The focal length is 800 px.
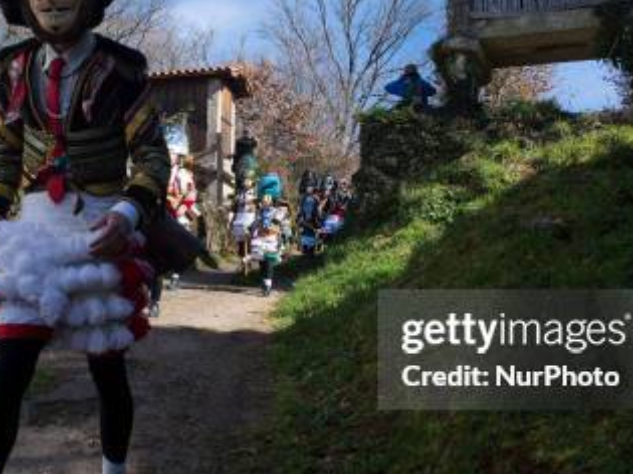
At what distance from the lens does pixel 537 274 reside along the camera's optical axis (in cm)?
511

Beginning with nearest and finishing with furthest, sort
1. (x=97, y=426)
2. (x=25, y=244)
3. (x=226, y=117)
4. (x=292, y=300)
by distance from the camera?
(x=25, y=244) → (x=97, y=426) → (x=292, y=300) → (x=226, y=117)

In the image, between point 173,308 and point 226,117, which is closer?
point 173,308

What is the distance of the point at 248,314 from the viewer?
10429 mm

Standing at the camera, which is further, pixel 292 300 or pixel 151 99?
pixel 292 300

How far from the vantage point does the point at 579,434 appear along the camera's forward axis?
11.0ft

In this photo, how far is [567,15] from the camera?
13.6m

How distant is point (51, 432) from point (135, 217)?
2033 mm

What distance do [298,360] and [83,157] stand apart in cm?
374

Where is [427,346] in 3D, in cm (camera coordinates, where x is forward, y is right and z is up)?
(481, 65, -65)

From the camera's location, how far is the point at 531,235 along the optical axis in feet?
19.5

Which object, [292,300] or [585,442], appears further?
[292,300]

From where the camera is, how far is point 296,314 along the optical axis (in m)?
8.91

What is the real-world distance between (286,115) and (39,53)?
32.7 metres

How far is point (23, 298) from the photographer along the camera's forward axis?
2.89m

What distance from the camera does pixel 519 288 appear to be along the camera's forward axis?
16.3ft

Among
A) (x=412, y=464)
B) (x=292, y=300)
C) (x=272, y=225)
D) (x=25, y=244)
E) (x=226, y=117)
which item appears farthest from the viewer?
(x=226, y=117)

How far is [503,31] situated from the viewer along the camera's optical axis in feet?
45.9

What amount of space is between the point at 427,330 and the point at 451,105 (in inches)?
368

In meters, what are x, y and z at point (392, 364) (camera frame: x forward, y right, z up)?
(4.86, 0.45, -0.76)

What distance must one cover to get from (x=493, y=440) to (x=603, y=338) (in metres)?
0.90

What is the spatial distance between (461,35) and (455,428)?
11.3 meters

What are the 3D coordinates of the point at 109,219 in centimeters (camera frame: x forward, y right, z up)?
(295, -77, 6)
